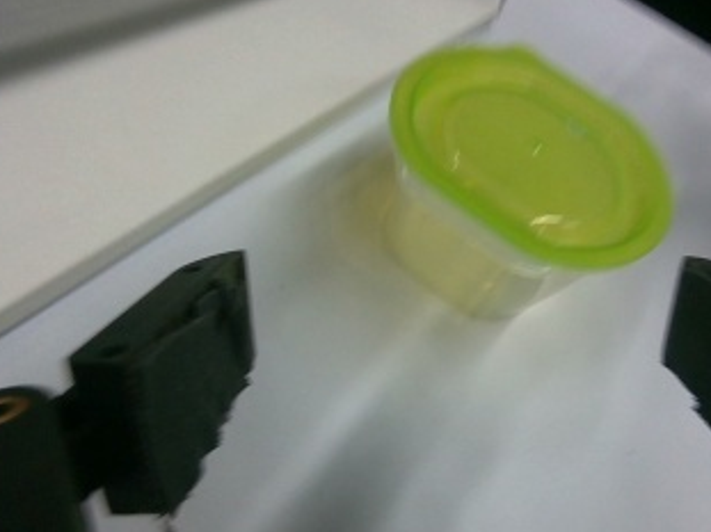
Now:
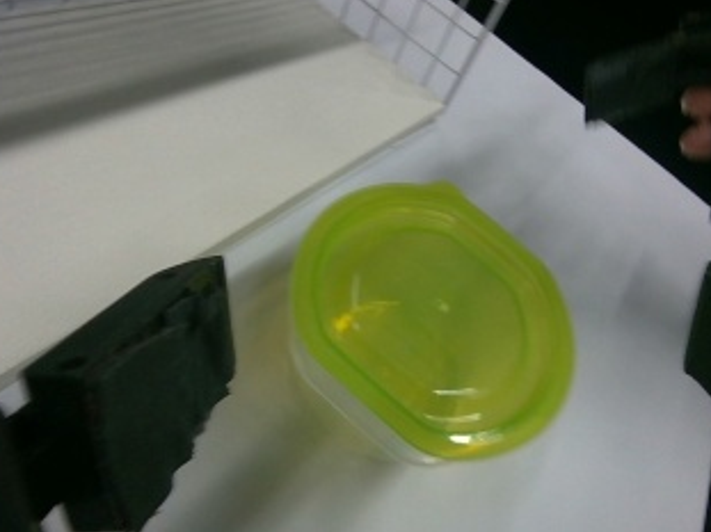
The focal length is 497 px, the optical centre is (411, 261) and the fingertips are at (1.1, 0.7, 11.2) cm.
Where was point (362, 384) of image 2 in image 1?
[473, 201]
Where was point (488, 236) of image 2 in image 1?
[566, 90]
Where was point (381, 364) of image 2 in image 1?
[488, 194]
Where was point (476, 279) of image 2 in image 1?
[561, 130]
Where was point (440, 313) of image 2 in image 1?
[532, 159]
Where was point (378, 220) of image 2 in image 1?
[458, 76]
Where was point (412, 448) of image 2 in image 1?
[531, 258]
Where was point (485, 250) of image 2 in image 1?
[566, 105]
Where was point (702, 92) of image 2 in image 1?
out of view
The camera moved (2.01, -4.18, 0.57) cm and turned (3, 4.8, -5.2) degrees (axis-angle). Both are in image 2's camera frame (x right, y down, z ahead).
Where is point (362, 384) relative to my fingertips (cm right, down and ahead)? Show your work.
Match in image 1: (473, 201)
Lens distortion: small
With the camera's turn undone = (473, 201) rotated by (-3, -4.8, 5.2) degrees = (435, 231)
Disparity in y = 231 - 384 = -153 px
Pixels from centre = 231 - 261 = -30 px
Depth = (focal length · move down - pixels from centre · move ahead) / disparity = (497 · (-4.18) - (-30) · 0.57) / (-153) = (-2077.46 - (-17.1)) / (-153) = -2060.36 / (-153) = 13.5 cm
Right of the camera = (x - centre x) · depth / focal length = (362 - 411) · 13.5 / 497 = -1.3 cm
Down from the camera = (y - centre y) · depth / focal length = (384 - 261) · 13.5 / 497 = 3.3 cm
Offset = (right, down, depth) - fingertips = (-1.3, 3.3, 13.5) - (1.1, 0.7, 11.2) = (-2.4, 2.6, 2.3) cm
Would closing now pinch that exact spot? no
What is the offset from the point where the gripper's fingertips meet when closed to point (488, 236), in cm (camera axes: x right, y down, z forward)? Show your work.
Match in image 1: (566, 90)
Lens distortion: small
With the camera's turn undone = (566, 90) rotated by (-3, -4.8, 5.2) degrees = (532, 134)
Disparity in y = 134 - 236 = -102 px
Pixels from centre = 134 - 261 = -127 px
Depth = (focal length · move down - pixels from centre · move ahead) / disparity = (497 · (-4.18) - (-127) · 0.57) / (-102) = (-2077.46 - (-72.39)) / (-102) = -2005.07 / (-102) = 19.7 cm
Right of the camera = (x - centre x) · depth / focal length = (488 - 411) · 19.7 / 497 = 3.1 cm
Down from the camera = (y - centre y) · depth / focal length = (236 - 261) · 19.7 / 497 = -1.0 cm
Offset = (right, down, depth) - fingertips = (3.1, -1.0, 19.7) - (1.1, 0.7, 11.2) = (2.0, -1.7, 8.5) cm
Would closing now pinch that exact spot? no
